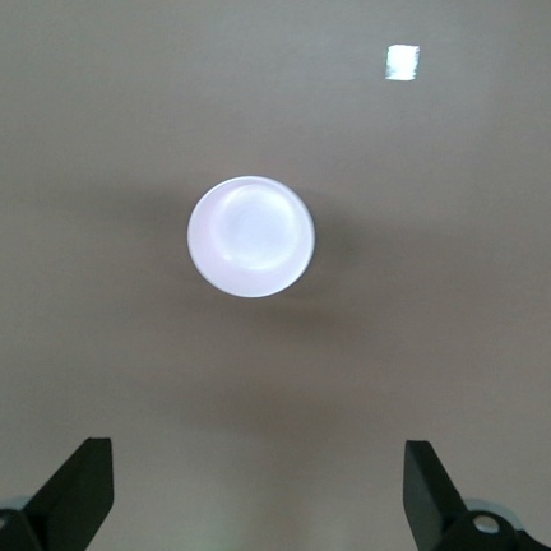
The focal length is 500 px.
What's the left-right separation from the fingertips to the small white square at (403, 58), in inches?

right by 4.6 inches

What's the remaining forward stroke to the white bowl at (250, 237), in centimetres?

roughly 36.6 centimetres

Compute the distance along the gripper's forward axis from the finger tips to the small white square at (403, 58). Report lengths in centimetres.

roughly 32.8 centimetres

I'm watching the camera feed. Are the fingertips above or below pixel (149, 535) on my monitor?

above

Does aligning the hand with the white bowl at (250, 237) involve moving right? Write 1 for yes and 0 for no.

0

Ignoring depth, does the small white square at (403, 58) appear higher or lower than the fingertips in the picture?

higher

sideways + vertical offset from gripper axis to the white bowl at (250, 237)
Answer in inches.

left by 1.4 inches / up by 2.2 inches

